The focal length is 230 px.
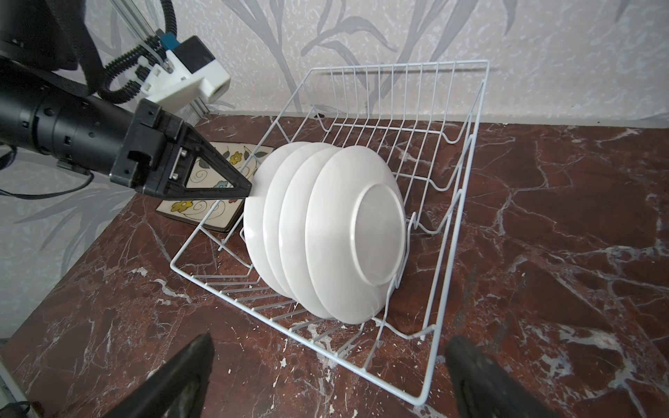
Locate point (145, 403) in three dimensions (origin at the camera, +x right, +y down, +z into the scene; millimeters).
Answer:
(-47, 48, 62)

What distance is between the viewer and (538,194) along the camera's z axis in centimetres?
35.7

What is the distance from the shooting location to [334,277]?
234 millimetres

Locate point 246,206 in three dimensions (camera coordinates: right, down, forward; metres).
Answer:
(-0.088, -0.004, 0.261)

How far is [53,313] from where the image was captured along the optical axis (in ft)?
1.620

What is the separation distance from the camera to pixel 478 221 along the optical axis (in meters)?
0.360

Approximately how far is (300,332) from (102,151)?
29.6 cm

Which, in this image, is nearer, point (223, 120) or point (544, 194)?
point (544, 194)

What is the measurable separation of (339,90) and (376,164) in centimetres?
35.9

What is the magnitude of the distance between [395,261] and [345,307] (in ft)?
0.309

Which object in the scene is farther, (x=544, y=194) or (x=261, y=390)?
(x=544, y=194)

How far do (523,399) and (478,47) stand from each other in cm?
51.4

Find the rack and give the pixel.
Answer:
[398, 69]

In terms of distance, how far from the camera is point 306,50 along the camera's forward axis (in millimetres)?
531

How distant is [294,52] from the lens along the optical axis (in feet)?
1.794

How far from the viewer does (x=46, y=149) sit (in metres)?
0.183

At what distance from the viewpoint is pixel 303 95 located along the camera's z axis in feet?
2.065

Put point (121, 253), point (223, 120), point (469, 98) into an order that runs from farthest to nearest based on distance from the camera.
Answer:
point (223, 120) > point (121, 253) > point (469, 98)
